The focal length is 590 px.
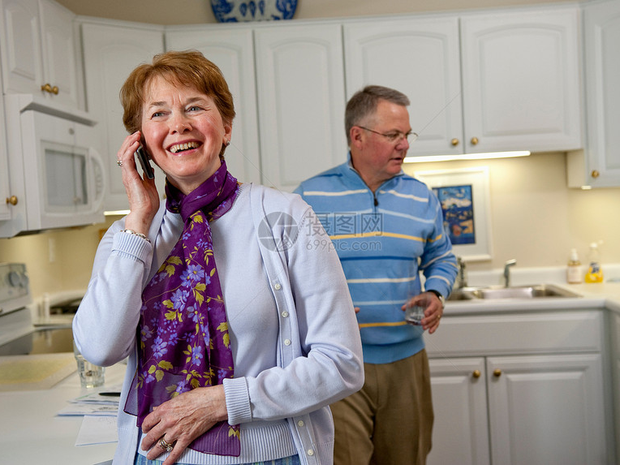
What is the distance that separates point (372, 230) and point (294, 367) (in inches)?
33.7

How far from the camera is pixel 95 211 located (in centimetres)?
252

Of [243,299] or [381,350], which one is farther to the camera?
[381,350]

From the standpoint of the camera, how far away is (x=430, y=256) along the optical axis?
6.07 ft

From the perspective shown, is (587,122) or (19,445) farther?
(587,122)

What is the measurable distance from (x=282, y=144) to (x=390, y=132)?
39.4 inches

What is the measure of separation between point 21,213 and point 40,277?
718mm

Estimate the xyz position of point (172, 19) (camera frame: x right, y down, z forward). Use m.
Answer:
(-0.69, -1.06, 2.97)

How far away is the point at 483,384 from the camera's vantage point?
7.83 ft

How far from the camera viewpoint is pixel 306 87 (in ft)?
8.81

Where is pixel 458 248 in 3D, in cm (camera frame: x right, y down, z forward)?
(73, 8, 292)

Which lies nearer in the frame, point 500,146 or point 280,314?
point 280,314

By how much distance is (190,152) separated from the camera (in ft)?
3.20

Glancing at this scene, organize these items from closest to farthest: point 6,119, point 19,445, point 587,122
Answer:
point 19,445 → point 6,119 → point 587,122

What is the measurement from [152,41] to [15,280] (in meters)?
1.19

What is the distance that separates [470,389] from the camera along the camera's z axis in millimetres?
2389

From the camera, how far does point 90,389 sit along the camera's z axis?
1.44 metres

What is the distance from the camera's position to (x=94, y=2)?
295cm

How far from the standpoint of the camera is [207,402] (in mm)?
895

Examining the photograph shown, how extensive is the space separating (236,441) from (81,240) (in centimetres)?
234

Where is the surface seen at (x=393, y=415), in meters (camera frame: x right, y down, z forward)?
(0.24, 0.53, 1.71)

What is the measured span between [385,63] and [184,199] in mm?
1870

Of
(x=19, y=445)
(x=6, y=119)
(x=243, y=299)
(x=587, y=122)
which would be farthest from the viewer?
(x=587, y=122)
